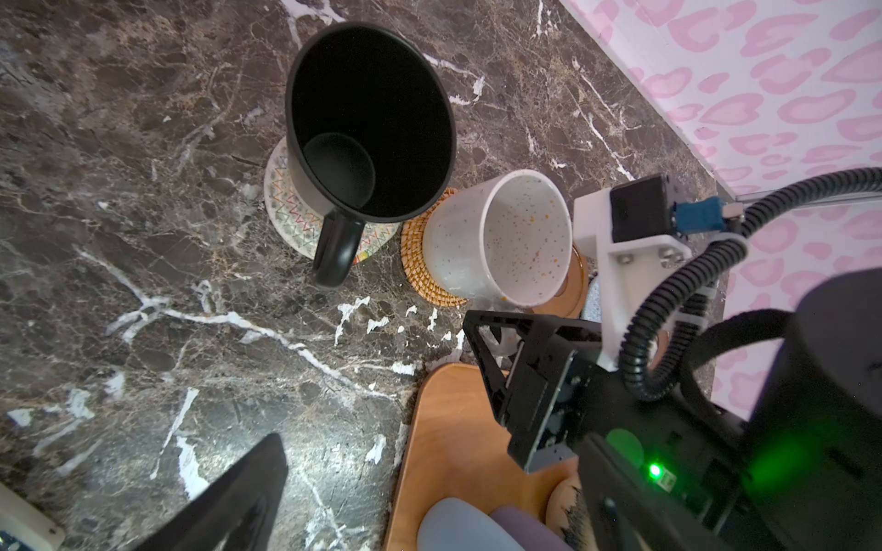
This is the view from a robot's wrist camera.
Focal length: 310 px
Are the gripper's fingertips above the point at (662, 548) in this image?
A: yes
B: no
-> A
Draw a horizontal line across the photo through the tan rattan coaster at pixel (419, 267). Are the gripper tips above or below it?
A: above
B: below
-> B
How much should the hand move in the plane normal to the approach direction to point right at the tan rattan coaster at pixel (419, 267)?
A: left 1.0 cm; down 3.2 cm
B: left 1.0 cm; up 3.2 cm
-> A
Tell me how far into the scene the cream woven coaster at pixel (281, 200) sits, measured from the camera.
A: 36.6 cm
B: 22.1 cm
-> B
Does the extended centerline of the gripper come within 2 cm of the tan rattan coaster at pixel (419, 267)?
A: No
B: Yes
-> A
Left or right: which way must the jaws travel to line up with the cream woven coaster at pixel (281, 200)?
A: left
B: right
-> A
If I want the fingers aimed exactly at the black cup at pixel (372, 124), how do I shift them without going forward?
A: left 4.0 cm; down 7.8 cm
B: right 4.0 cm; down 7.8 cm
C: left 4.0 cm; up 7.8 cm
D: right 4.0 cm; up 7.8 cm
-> C
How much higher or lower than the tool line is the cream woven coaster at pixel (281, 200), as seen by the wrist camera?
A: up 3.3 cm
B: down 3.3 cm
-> A
